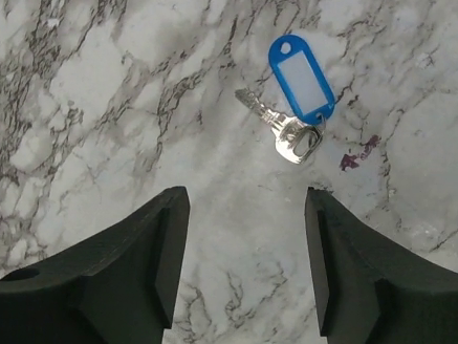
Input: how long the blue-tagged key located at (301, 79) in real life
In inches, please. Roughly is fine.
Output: 2
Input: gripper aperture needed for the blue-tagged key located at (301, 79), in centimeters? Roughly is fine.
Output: 2
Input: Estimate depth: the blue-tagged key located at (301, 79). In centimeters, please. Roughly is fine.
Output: 21
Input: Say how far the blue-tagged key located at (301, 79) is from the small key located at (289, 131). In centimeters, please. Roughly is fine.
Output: 3
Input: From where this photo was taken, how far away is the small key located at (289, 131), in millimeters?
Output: 220
